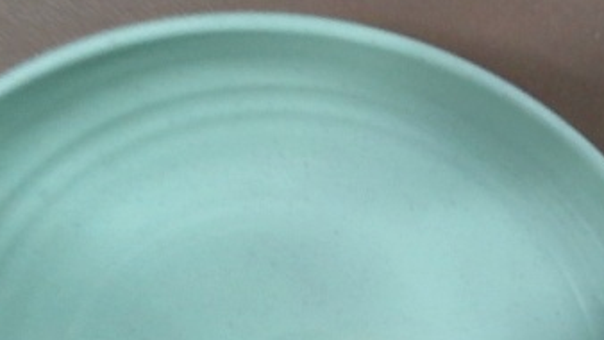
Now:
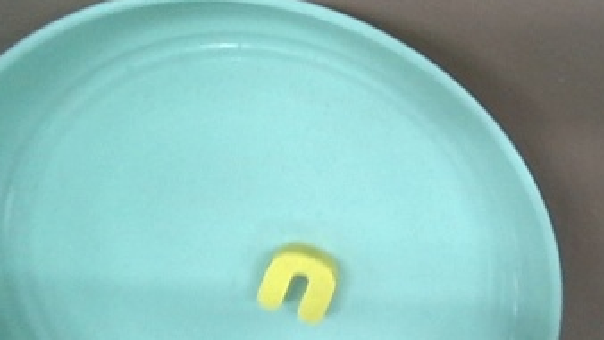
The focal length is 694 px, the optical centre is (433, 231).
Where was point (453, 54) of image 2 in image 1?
[446, 43]
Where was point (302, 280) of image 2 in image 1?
out of view
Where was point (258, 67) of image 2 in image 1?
[201, 137]
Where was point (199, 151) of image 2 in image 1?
[160, 273]
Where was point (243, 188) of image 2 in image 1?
[231, 306]
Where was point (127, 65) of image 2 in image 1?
[35, 186]
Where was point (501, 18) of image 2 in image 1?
out of view
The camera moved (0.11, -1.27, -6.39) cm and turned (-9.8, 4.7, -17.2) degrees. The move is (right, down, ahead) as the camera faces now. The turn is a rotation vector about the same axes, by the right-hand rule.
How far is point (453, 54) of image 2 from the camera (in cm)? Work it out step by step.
Match in image 1: (446, 43)
Lens distortion: small
With the camera's turn undone = (446, 43) rotated by (9.8, -4.7, 17.2) degrees = (466, -85)
Shift in y = -85 - 54 = -139 px
Pixels from centre = -85 - 231 = -316 px
Depth = (focal length * move down - pixels from centre * move ahead) / shift = (694 * (-1.27) - (-316) * (-6.39)) / (-139) = (-881.38 - 2019.24) / (-139) = -2900.62 / (-139) = 20.9 cm
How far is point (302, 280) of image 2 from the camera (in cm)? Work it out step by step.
Match in image 1: out of view, so can't triangulate
Depth by eye: about 23.7 cm
